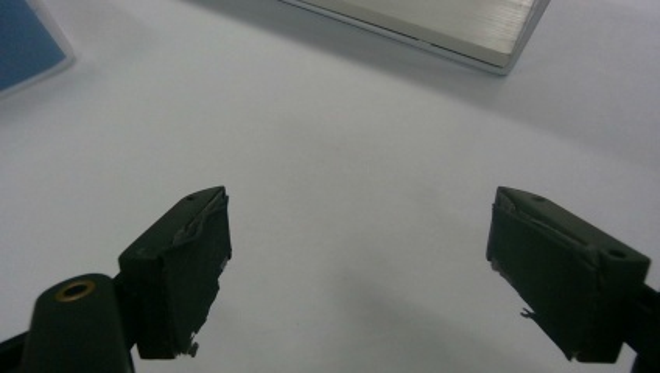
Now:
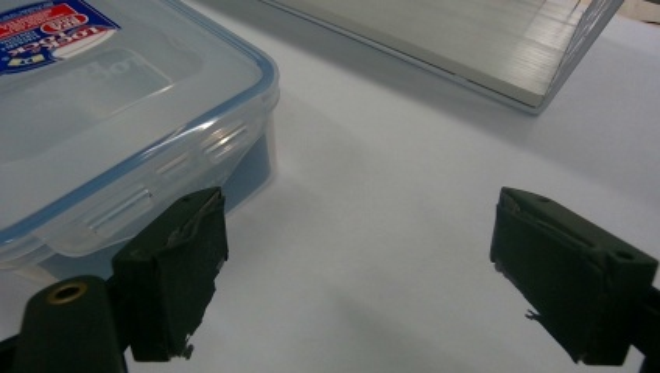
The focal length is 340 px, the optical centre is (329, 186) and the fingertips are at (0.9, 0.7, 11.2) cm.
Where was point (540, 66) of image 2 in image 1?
[506, 23]
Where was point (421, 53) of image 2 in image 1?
[382, 20]
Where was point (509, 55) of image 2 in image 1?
[474, 14]
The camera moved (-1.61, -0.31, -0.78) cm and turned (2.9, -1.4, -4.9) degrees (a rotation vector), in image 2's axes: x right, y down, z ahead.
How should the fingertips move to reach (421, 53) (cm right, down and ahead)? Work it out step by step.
Match in image 1: (382, 20)
Lens distortion: small
Without the rotation = (382, 20) rotated by (-2.9, 1.4, 4.9) degrees = (402, 45)
Parallax in x = 402 - 421 = -19 px
Pixels from centre = 402 - 329 = 73 px
Depth = (focal length × move right - pixels from centre × move ahead) / parallax = (340 × (-1.61) - 73 × (-0.78)) / (-19) = (-547.4 - (-56.94)) / (-19) = -490.46 / (-19) = 25.8 cm
Right of the camera = (x - centre x) × depth / focal length = (421 - 329) × 25.8 / 340 = 7.0 cm
Down from the camera = (y - centre y) × depth / focal length = (53 - 186) × 25.8 / 340 = -10.1 cm
From the fingertips = (right, down, depth) - fingertips = (7.0, -10.1, 25.8) - (0.9, 0.7, 11.2) = (6.1, -10.8, 14.6) cm
Between the fingers? no
